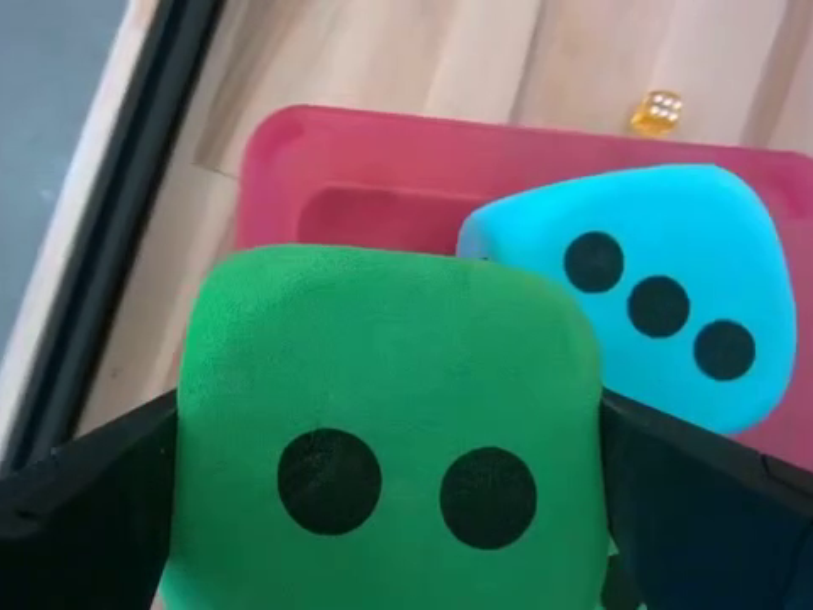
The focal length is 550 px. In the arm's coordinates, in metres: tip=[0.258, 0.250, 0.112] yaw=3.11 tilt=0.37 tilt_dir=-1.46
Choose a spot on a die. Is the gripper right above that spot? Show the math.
Die: pixel (652, 238)
Going straight down, the gripper lands at: (390, 405)
Offset right in the picture ≈ 0.075 m
Offset up in the picture ≈ 0.039 m
Picture right, in the arm's axes = (cos(yaw), sin(yaw)) = (cos(3.11), sin(3.11)) = (-1.000, 0.032)
Picture up, in the arm's axes = (-sin(yaw), cos(yaw)) = (-0.032, -1.000)
Move = offset right · picture right + offset up · picture up = 0.075 · (-1.000, 0.032) + 0.039 · (-0.032, -1.000) = (-0.076, -0.037) m
Target = tip + move = (0.258, 0.250) + (-0.076, -0.037) = (0.182, 0.213) m
Length of the move = √((-0.076)² + (-0.037)²) = 0.085 m
Lined up (within 0.02 m)? 0.085 ≥ 0.02, so no
